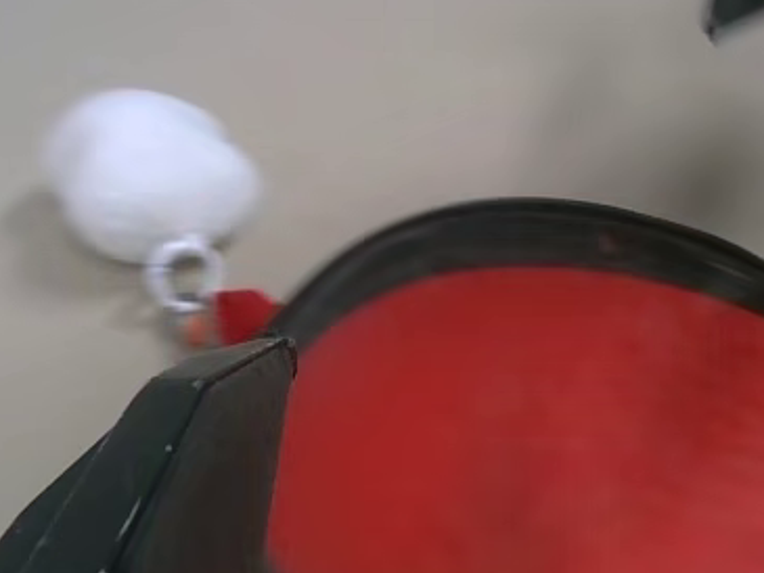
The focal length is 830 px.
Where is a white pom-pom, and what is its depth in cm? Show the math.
Location: (143, 166)
Edges: (65, 210), (224, 136)
Size in pixels = sqrt((224 - 65)**2 + (210 - 136)**2) = 175 px
Real size ~ 5.4 cm
Distance from the camera = focal length * real size / size in pixels = 830 * 5.4 / 175 = 25.6 cm
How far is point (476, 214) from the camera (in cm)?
26.5
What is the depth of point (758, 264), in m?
0.260
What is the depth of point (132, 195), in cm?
25.1
